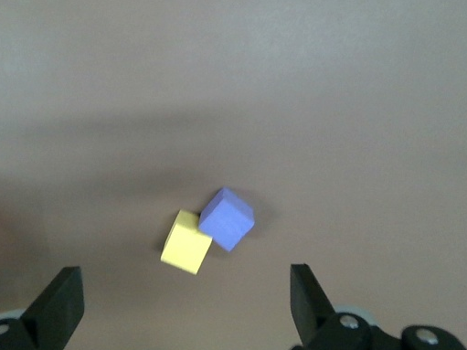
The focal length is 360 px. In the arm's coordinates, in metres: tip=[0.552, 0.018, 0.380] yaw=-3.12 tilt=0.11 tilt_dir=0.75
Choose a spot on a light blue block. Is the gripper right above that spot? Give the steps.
Light blue block: pixel (228, 220)
Spot straight below the gripper: (220, 134)
Error right in the picture ≈ 0.011 m
Error up in the picture ≈ -0.116 m
Picture right, in the arm's axes = (cos(yaw), sin(yaw)) = (cos(-3.12), sin(-3.12)) = (-1.000, -0.022)
Picture up, in the arm's axes = (-sin(yaw), cos(yaw)) = (0.022, -1.000)
Move = error right × picture right + error up × picture up = 0.011 × (-1.000, -0.022) + (-0.116) × (0.022, -1.000) = (-0.014, 0.116) m
New position = tip + move = (0.552, 0.018) + (-0.014, 0.116) = (0.538, 0.134) m
Length of the move = √((-0.014)² + 0.116²) = 0.117 m
Lined up (within 0.02 m)? 0.117 ≥ 0.02, so no
